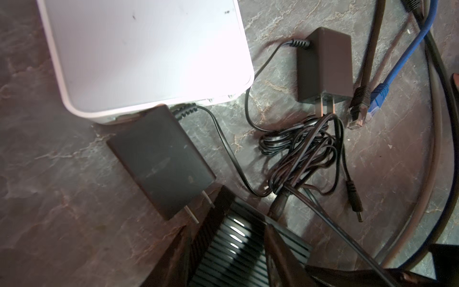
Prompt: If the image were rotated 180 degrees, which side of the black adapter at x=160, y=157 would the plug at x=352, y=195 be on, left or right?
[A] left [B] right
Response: [A] left

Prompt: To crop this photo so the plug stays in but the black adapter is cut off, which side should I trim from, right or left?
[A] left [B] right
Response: [A] left

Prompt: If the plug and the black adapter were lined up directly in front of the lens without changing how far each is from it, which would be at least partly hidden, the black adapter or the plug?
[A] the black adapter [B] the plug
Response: [B] the plug

